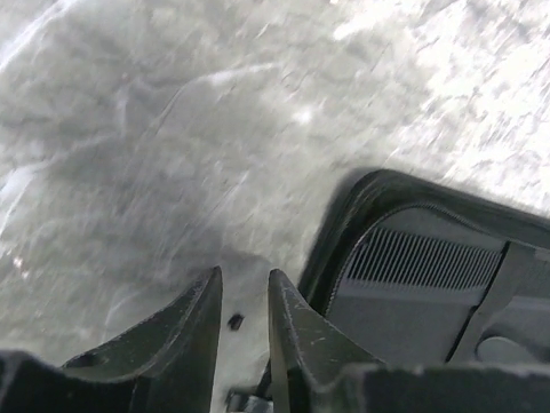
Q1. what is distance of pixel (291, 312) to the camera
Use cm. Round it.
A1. 10 centimetres

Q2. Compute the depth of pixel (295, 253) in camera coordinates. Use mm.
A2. 164 millimetres

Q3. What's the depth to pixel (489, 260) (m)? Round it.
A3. 0.21 metres

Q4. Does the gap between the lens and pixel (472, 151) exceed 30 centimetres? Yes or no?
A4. No

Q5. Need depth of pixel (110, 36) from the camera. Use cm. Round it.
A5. 11 centimetres

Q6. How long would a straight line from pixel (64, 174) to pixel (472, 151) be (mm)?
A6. 158 millimetres

